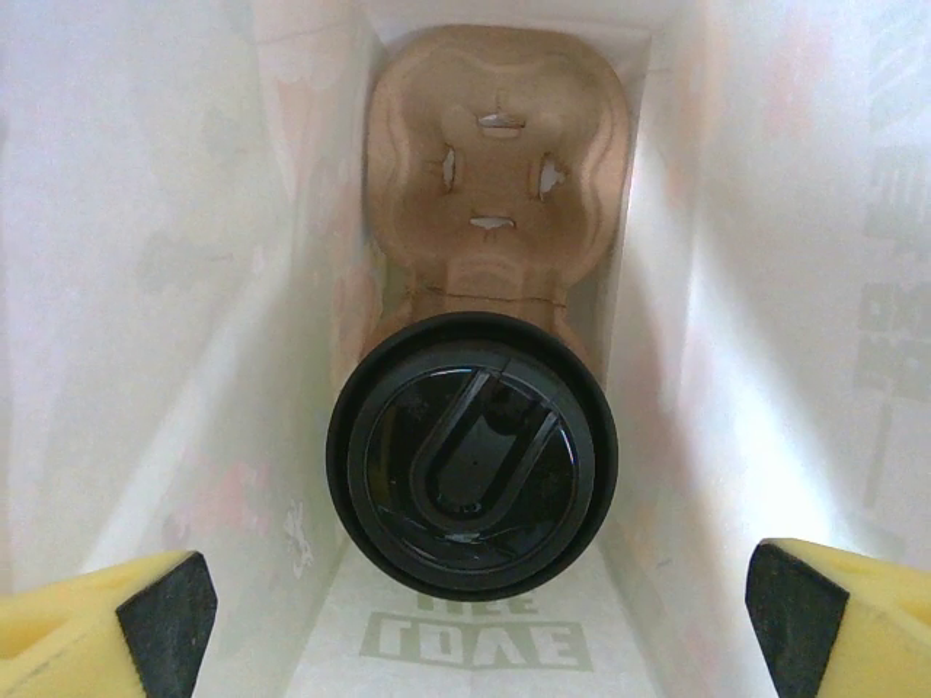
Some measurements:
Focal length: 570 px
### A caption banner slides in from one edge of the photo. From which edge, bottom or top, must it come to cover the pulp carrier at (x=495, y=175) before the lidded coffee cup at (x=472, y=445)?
top

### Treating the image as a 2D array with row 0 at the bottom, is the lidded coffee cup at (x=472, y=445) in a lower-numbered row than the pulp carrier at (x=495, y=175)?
yes

